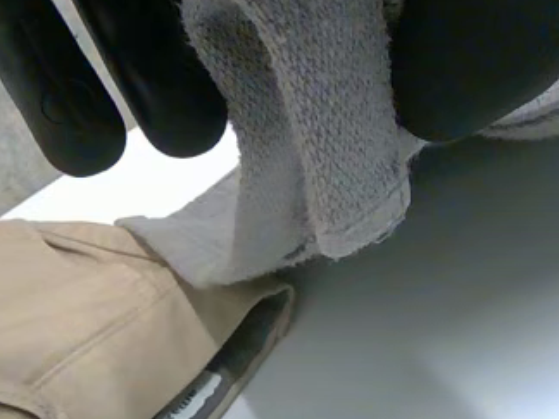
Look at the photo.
How far is the surface at <137, 181> located from the surface at <311, 364>? Measure in meters. A rough figure will do. Reply in plain English.
=> The distance from the surface at <137, 181> to the surface at <311, 364> is 0.32 m.
Check whether the surface at <558, 307> lies at a greater depth than the surface at <102, 262>.
=> no
Estimate depth: the surface at <209, 354>. Measure in meters. A rough figure will do. Reply in plain English.
=> In camera coordinates, the surface at <209, 354> has a depth of 0.27 m.
Check whether the distance from the camera to the surface at <518, 266> is below 0.19 m.
=> no
Guess how far the surface at <244, 309> is from the lens. Measure in meters. A rough figure will do. Reply in plain English.
=> The surface at <244, 309> lies at roughly 0.28 m from the camera.
Give the depth of the surface at <311, 364> relative to the camera. Measure in meters. A rough figure will do. Reply in plain English.
=> From the viewpoint of this photo, the surface at <311, 364> is 0.25 m away.
Give the 3D distance separating the surface at <209, 354> and the surface at <558, 307>. Measure in meters. A rough figure will do. Reply in plain English.
=> The real-world distance between the surface at <209, 354> and the surface at <558, 307> is approximately 0.13 m.
